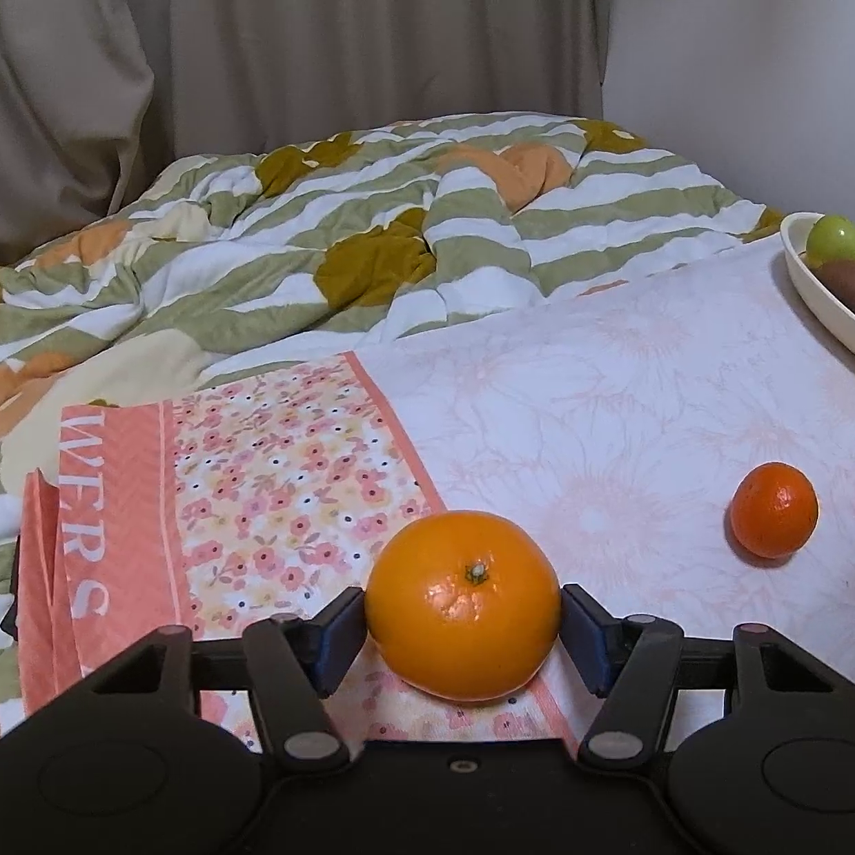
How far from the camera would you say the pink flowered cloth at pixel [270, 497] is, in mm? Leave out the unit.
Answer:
208
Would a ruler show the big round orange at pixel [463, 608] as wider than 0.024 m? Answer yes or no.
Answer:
yes
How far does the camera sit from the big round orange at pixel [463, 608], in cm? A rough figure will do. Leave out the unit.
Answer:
13
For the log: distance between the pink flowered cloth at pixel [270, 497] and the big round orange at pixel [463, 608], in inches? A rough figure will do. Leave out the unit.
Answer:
5
